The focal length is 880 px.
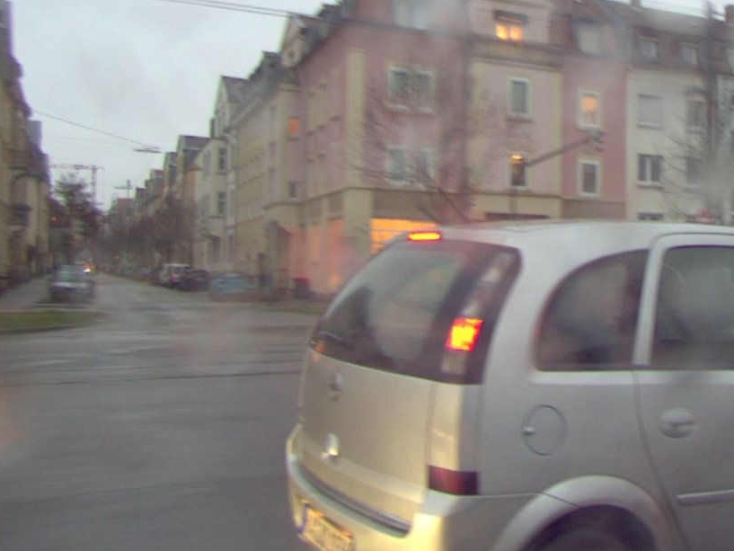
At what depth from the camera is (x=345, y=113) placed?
41116 mm

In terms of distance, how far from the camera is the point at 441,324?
2.78 metres

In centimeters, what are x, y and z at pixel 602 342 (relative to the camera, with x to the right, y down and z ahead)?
(78, 21, 286)

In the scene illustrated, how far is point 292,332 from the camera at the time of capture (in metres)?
2.65

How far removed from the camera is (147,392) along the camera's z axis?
9.01m

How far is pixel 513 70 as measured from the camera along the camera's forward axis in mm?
42258

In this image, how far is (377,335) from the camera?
2702mm

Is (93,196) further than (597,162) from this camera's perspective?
Yes

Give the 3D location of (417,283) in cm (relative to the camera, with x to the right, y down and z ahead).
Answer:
(16, 2, 274)

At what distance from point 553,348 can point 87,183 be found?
6608 cm

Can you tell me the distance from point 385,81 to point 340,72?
2374mm

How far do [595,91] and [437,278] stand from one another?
146 feet

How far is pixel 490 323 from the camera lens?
2.84 metres

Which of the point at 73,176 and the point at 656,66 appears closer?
the point at 656,66

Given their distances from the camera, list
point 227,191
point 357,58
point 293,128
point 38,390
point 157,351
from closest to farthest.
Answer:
point 38,390 → point 157,351 → point 357,58 → point 293,128 → point 227,191

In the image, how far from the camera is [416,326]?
2746 millimetres

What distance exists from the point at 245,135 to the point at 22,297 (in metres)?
34.7

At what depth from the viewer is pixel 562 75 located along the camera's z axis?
44.3m

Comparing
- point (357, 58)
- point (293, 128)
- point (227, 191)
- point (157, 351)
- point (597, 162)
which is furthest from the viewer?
point (227, 191)

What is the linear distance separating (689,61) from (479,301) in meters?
48.3

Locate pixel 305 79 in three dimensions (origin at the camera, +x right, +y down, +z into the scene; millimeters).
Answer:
(-3130, -10182, 48737)

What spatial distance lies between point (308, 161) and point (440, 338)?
46.5 metres

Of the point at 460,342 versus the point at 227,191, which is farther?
the point at 227,191
